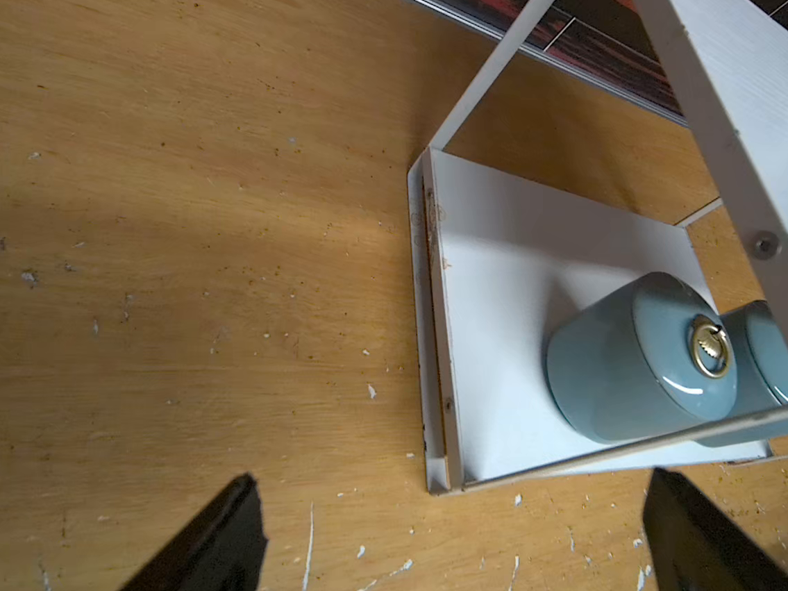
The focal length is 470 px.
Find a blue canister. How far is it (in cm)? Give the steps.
Location: (642, 371)
Edge pixels: (547, 382), (727, 335)
Span in the image = sqrt((727 - 547)^2 + (382 - 335)^2) = 186 px
Real span ≈ 9.6 cm
Depth = focal length * real span / span in the image = 470 * 9.6 / 186 = 24.3 cm
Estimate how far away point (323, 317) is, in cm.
26.6
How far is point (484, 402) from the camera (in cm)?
25.2
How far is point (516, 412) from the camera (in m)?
0.260
